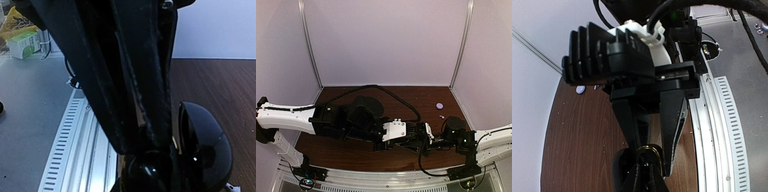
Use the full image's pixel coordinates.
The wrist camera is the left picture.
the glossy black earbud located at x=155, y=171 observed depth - 2.6 inches
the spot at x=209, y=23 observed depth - 26.3 inches
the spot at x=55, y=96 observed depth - 20.6 inches
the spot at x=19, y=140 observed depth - 15.6 inches
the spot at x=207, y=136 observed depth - 2.8 inches
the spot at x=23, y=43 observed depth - 27.4 inches
